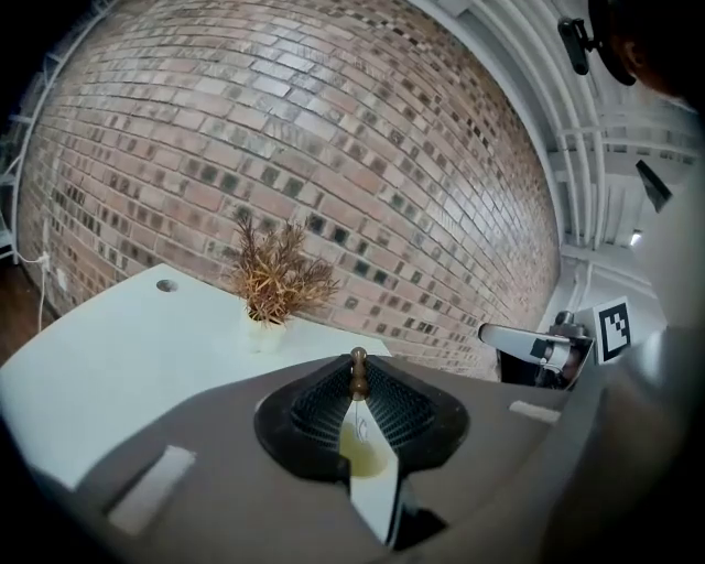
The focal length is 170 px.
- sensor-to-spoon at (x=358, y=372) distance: 10cm
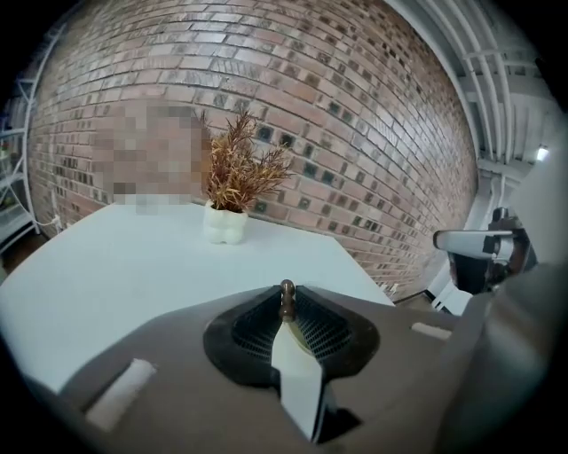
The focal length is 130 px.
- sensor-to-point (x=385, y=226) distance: 65cm
